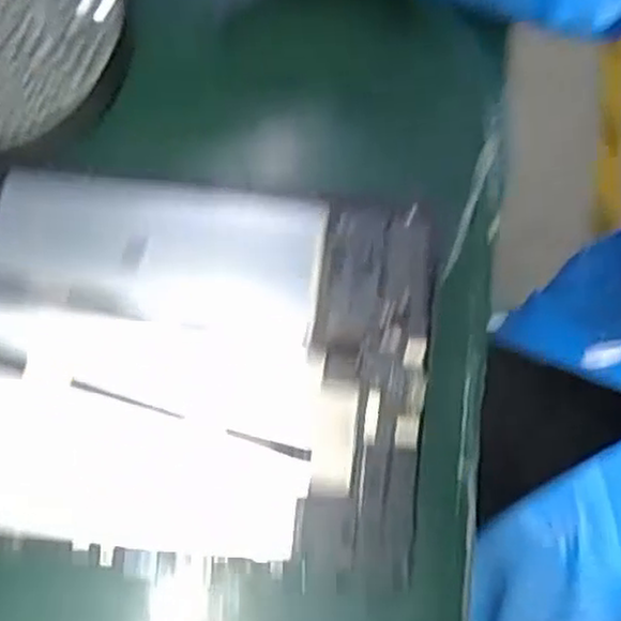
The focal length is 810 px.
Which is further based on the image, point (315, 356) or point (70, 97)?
point (70, 97)

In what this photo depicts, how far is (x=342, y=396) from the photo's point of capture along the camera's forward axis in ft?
1.016

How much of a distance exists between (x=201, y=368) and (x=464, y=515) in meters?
0.122

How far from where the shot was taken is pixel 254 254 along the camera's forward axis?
1.070 ft

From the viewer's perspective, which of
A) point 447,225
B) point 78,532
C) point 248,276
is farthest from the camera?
point 447,225

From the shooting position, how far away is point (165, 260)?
0.324 m

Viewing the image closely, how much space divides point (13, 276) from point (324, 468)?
0.460 ft

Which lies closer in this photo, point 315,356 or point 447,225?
point 315,356

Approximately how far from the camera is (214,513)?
0.296 m

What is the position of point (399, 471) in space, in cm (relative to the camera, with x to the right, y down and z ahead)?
(3.4, 6.1, 30.1)

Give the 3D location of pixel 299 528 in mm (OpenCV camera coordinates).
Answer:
(-4, 82, 296)

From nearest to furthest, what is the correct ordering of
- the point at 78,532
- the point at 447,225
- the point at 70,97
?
the point at 78,532
the point at 70,97
the point at 447,225

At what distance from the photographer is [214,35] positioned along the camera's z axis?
0.419 m

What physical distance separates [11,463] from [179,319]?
8.4 centimetres

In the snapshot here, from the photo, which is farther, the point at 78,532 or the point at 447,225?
the point at 447,225

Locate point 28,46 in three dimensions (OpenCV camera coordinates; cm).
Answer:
(-12.4, -11.4, 37.0)

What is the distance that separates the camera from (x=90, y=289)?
12.53 inches

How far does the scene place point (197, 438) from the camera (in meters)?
0.305

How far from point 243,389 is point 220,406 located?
0.037 ft

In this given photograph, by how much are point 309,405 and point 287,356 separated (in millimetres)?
22

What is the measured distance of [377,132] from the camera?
45.7cm

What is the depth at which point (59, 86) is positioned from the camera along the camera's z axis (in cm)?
36.2
